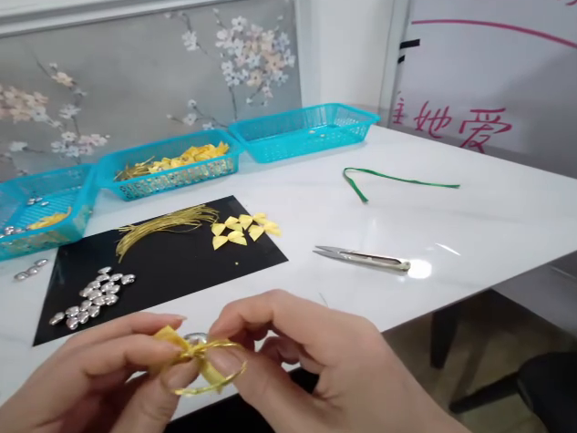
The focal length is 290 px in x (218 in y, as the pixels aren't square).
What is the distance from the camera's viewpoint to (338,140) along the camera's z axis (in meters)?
0.613

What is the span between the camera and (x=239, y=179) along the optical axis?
0.550 meters

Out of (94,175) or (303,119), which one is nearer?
(94,175)

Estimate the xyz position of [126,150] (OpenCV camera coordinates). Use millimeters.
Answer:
(-357, -193, 588)

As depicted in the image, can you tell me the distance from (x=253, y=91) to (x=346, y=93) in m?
0.255

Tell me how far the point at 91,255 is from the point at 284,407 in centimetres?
38.6

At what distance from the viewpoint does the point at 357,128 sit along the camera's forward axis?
612 mm

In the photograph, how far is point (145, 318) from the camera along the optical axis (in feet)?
0.450

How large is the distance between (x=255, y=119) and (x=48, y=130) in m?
0.429

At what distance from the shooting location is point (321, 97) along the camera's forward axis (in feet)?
2.392

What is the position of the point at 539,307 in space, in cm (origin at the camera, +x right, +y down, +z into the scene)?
(54.9, 26.8, 74.2)

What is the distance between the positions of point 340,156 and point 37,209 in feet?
2.016

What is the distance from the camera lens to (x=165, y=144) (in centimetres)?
62.1

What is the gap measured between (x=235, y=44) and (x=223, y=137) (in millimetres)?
230

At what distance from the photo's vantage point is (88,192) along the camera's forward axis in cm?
45.6

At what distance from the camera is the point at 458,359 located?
2.902 feet

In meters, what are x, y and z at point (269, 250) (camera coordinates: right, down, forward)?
(-0.027, 0.057, 0.368)

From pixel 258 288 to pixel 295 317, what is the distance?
19.8 cm

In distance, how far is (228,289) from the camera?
315 millimetres
